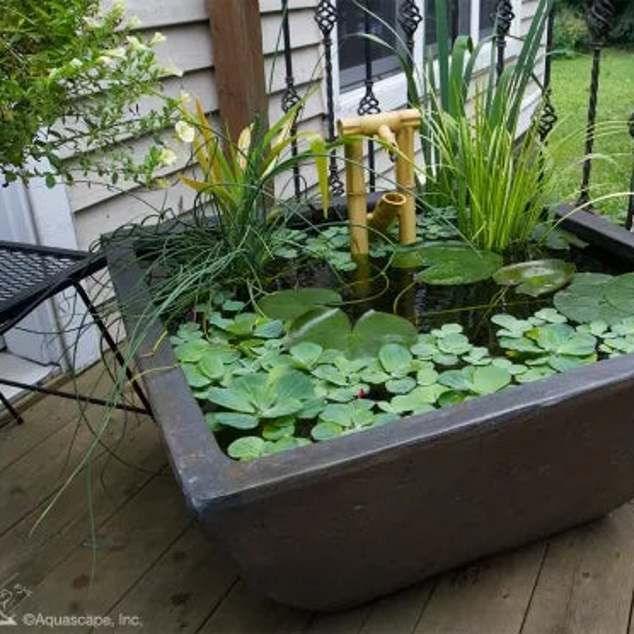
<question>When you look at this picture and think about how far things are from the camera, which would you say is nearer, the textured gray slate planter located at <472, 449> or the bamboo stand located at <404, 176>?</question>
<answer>The textured gray slate planter</answer>
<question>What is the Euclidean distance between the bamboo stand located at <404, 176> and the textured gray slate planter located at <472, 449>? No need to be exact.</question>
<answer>24 inches</answer>
